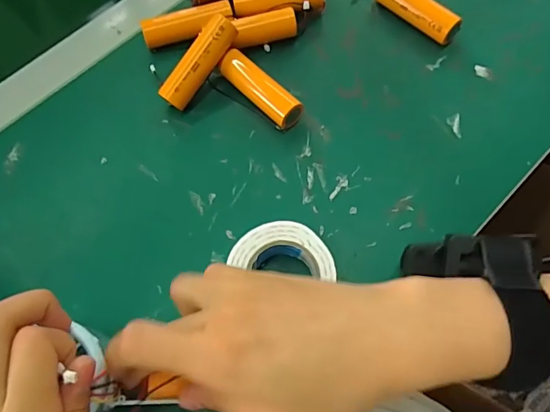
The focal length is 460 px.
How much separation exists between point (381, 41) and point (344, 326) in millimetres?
263

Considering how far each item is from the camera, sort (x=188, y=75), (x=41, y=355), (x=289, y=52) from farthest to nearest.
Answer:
1. (x=289, y=52)
2. (x=188, y=75)
3. (x=41, y=355)

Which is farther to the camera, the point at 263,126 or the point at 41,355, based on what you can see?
the point at 263,126

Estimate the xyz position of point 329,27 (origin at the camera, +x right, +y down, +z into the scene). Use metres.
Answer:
(0.045, -0.146, 0.377)

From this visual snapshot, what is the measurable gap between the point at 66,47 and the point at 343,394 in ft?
1.124

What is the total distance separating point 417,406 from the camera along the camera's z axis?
0.440 m

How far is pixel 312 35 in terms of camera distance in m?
0.374

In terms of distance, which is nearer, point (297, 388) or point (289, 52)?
point (297, 388)

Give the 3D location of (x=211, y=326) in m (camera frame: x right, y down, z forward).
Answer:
(-0.027, 0.052, 0.194)

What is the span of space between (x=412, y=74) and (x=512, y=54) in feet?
0.255

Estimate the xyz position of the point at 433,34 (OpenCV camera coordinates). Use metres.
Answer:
(0.120, -0.131, 0.353)

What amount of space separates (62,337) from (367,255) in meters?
0.183

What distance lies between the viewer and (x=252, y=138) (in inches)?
12.99

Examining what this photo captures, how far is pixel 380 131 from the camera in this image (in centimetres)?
33.1

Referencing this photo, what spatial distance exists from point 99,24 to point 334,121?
0.699 ft

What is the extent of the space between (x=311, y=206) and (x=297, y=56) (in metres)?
0.131

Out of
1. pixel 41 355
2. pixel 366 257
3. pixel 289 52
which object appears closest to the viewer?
pixel 41 355

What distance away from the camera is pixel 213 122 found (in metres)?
0.340

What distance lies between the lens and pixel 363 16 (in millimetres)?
379

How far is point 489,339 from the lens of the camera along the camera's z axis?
18.7cm

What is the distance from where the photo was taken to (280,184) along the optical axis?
1.033 feet

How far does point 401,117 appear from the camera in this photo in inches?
13.17

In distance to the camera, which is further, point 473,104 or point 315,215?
point 473,104
